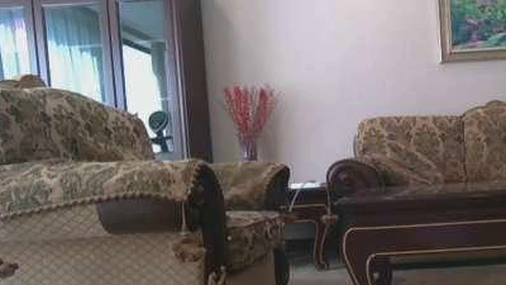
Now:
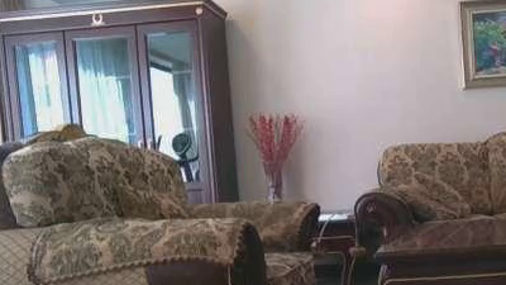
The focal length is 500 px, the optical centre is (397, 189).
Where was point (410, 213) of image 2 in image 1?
[382, 180]
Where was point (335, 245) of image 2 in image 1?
[307, 212]
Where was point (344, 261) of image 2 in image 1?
[317, 230]
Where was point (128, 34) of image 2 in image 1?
[99, 1]
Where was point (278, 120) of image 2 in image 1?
[254, 93]
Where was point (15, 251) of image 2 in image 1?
out of view
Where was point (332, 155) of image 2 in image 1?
[308, 128]
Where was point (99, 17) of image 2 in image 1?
out of view
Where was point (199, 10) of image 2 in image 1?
out of view
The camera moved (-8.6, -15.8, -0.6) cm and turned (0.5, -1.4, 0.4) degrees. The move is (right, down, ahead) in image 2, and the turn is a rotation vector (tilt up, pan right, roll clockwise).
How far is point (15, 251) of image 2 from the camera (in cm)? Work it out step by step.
Match in image 1: out of view, so can't triangulate
Estimated depth: about 141.6 cm
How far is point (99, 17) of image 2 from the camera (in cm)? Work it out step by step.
Match in image 1: out of view, so can't triangulate
Estimated depth: about 330.5 cm
